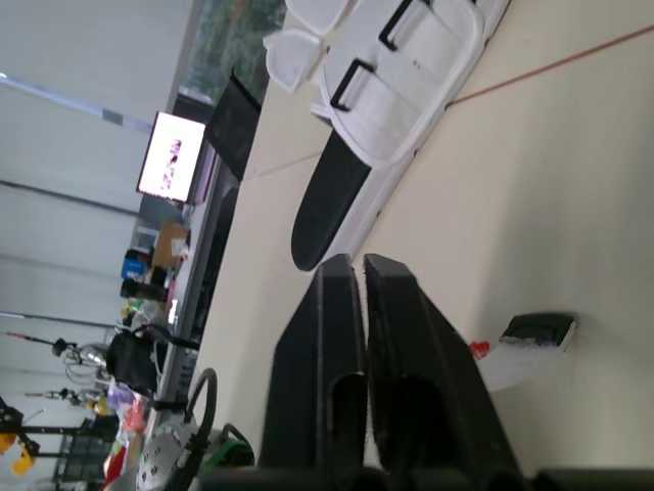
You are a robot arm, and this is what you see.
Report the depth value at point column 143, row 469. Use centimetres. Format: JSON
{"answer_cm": 26.6}
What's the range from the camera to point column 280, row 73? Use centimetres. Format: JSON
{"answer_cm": 32.4}
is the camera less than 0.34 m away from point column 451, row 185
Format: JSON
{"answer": true}
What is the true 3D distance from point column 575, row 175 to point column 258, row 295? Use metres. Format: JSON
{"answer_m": 0.367}
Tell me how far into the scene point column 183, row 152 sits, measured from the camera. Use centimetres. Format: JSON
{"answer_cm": 152.3}
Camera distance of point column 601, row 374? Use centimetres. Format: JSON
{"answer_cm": 12.5}
